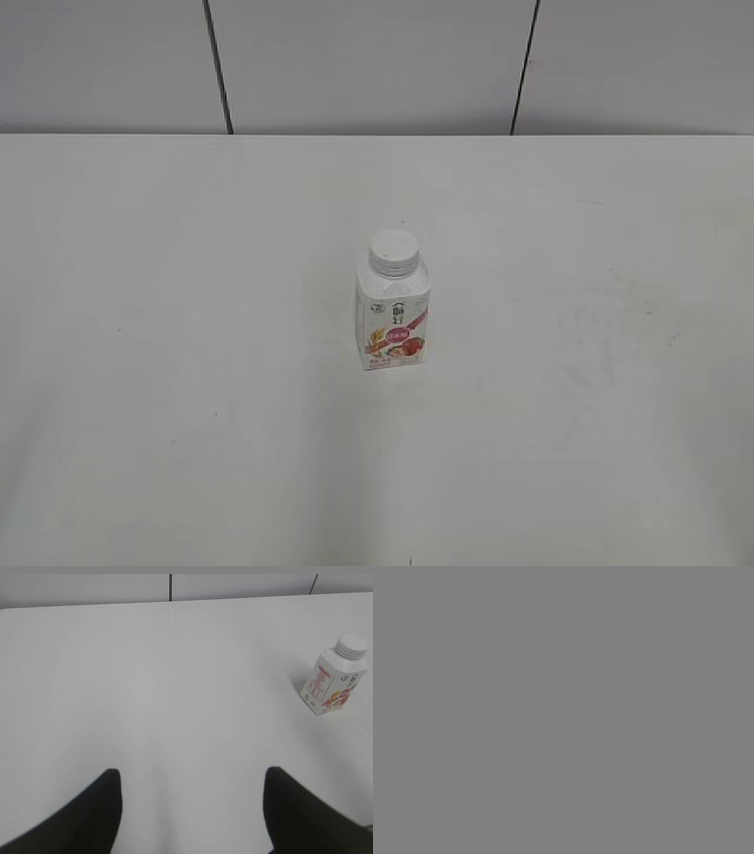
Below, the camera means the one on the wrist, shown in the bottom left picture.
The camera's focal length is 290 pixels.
Question: In this picture, how far from the camera is the bottle at (332, 682)?
a: 19.9 centimetres
b: 43.3 centimetres
Answer: b

Question: Find the distance between the cap at (350, 644) and the camera.
a: 74.1 centimetres
b: 41.2 centimetres
Answer: b

Question: Tell me the distance from the camera to the spot at (254, 636).
a: 135.8 centimetres
b: 62.6 centimetres
c: 294.2 centimetres
d: 28.9 centimetres
Answer: b

Question: Give an estimate of the distance between the spot at (254, 772) and the bottle at (332, 682).
a: 10.9 centimetres
b: 18.0 centimetres
Answer: b

